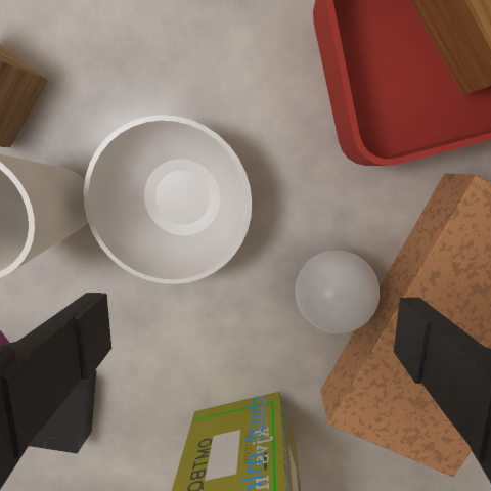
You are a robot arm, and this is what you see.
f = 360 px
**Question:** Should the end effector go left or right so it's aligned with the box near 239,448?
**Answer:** left

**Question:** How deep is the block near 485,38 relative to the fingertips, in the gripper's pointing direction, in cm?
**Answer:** ~10.6 cm

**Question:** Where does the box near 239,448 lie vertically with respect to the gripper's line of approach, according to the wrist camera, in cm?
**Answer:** 14.2 cm down

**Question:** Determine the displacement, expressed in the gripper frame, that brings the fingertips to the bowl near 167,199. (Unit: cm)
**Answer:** 6.4 cm left, 2.3 cm up and 15.3 cm forward

